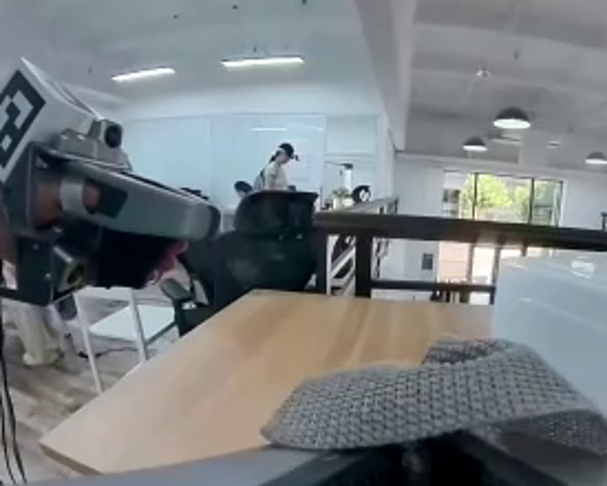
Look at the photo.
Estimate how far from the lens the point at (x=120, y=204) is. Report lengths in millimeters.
About 231 mm
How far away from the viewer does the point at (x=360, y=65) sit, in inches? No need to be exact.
About 203 in
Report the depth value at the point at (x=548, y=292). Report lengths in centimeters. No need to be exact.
About 33 cm
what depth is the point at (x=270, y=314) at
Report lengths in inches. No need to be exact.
About 37 in
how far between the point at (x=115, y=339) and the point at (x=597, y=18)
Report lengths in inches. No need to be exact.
About 222 in
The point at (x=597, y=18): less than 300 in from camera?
Yes
